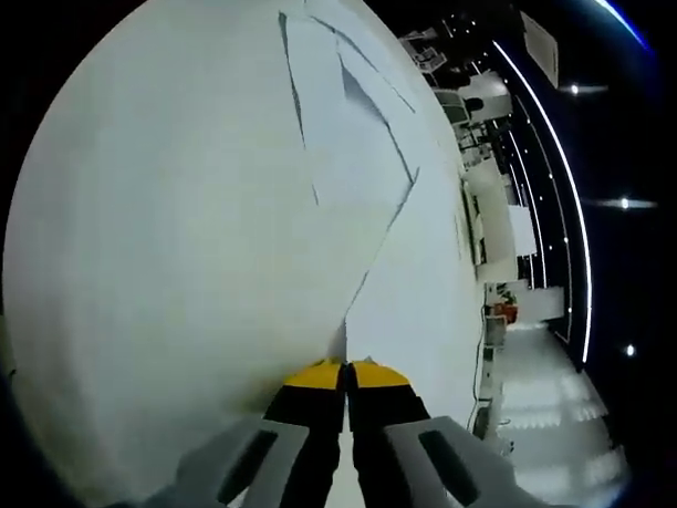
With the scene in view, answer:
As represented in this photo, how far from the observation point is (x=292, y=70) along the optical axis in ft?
0.389

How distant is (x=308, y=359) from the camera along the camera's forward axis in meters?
0.103

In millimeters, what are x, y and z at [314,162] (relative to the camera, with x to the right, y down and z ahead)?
(-14, -52, 126)

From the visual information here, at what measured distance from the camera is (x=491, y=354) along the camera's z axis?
238.8 cm

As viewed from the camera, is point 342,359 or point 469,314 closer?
point 342,359

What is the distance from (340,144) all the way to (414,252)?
128 millimetres

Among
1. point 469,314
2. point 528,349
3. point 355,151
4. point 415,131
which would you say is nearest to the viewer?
point 355,151

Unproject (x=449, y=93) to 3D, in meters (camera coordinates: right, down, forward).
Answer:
(1.056, -1.560, 1.669)

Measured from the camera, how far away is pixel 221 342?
73mm

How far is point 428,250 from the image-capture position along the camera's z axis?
0.260 metres

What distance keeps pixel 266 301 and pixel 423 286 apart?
7.20 inches

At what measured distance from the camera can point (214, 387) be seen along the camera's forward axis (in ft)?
0.215

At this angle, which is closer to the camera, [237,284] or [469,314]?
[237,284]

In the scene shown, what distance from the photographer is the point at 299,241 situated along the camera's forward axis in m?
0.110

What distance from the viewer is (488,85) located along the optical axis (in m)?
3.652

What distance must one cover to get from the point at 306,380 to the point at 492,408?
9.597 ft

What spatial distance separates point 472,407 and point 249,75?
946 mm

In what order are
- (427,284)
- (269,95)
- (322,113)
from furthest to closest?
(427,284) → (322,113) → (269,95)

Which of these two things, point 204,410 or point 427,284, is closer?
point 204,410

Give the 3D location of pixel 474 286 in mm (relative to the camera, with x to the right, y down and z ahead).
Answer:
(389, 91, 587)

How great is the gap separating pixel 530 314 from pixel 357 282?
5703mm

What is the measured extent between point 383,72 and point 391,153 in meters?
0.176

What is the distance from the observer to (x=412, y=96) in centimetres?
37.2
